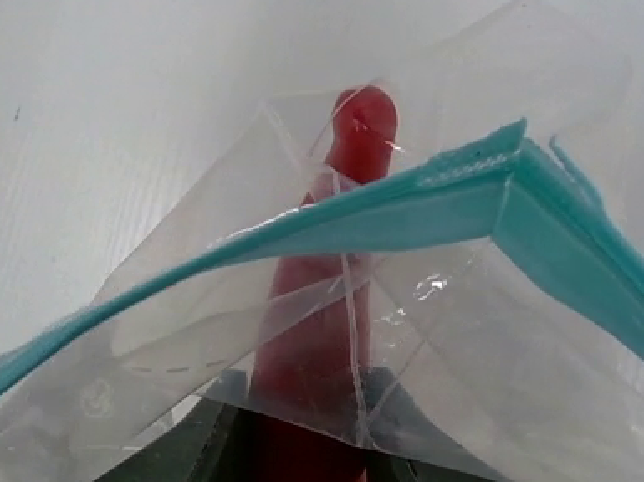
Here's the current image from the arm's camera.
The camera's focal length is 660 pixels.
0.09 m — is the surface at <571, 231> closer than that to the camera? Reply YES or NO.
NO

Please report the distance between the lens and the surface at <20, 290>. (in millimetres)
About 293 mm

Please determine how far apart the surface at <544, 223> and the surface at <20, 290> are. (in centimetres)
About 22.4 cm

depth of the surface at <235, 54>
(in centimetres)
About 27.3 cm

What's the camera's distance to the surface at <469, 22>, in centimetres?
About 25.1 cm

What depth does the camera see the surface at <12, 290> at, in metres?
About 0.294 m

